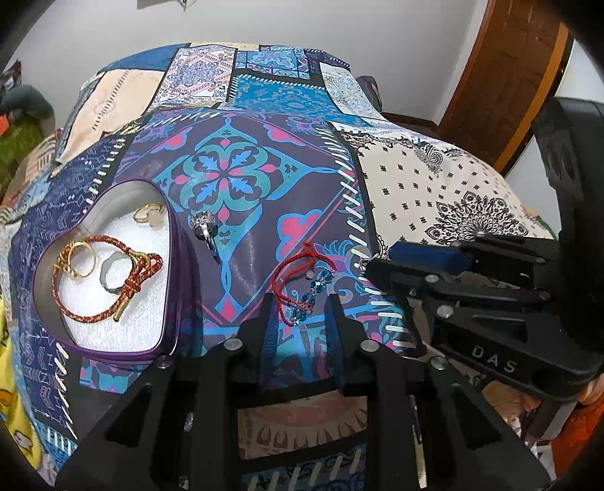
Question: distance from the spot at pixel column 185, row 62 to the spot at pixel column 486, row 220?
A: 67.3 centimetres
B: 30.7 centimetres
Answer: A

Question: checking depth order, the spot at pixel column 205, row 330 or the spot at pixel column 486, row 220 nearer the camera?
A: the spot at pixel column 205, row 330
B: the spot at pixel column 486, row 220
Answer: A

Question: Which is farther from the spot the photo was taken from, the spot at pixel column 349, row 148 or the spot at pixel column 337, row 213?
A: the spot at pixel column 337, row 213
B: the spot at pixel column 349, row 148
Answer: B

